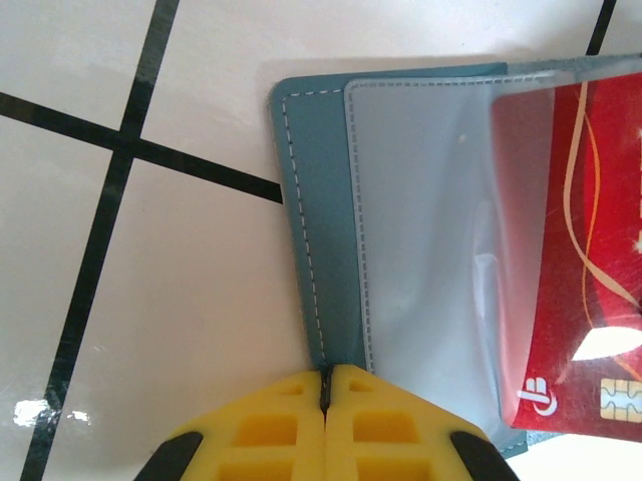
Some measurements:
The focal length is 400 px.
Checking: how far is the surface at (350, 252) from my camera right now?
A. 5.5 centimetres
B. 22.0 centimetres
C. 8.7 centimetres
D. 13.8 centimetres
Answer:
C
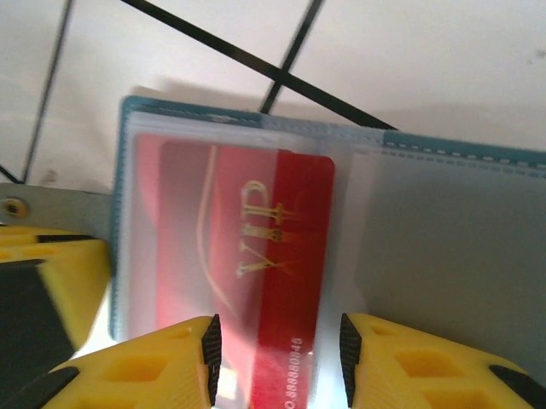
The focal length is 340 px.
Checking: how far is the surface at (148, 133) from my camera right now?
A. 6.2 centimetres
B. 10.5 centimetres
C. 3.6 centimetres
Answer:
B
